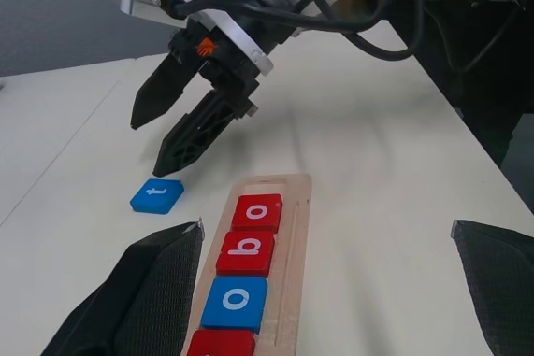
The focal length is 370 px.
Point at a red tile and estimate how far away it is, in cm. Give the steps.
Position in the image: (258, 210)
Endpoints: (234, 210), (279, 213)
Span in pixels = sqrt((279 - 234)^2 + (213 - 210)^2) = 45 px
Physical span ≈ 3.4 cm
Depth = focal length * physical span / span in pixels = 370 * 3.4 / 45 = 28.0 cm
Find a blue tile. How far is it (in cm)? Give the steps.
Position in the image: (236, 301)
Endpoints: (207, 299), (263, 305)
Span in pixels = sqrt((263 - 207)^2 + (305 - 299)^2) = 56 px
Physical span ≈ 3.3 cm
Depth = focal length * physical span / span in pixels = 370 * 3.3 / 56 = 21.8 cm
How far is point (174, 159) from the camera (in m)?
0.30
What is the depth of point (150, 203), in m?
0.30
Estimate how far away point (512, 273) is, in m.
0.08
